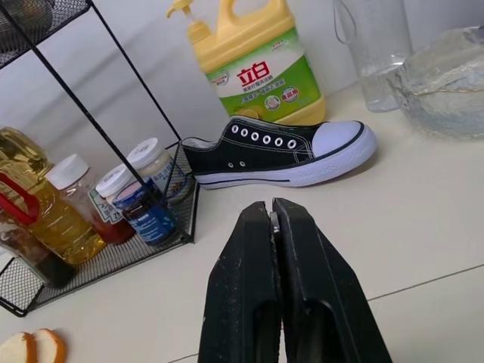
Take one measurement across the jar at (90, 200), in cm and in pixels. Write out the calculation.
Real span: about 14.9 cm
Edges: (60, 162), (123, 242)
Span in pixels = sqrt((123 - 60)^2 + (242 - 162)^2) = 102 px
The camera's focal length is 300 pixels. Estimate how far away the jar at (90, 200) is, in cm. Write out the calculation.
Distance from the camera = focal length * real span / span in pixels = 300 * 14.9 / 102 = 43.8 cm
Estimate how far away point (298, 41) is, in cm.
40.0
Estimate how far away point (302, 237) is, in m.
0.07
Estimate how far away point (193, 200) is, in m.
0.46
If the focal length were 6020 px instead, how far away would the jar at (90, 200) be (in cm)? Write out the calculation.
Distance from the camera = focal length * real span / span in pixels = 6020 * 14.9 / 102 = 879.4 cm
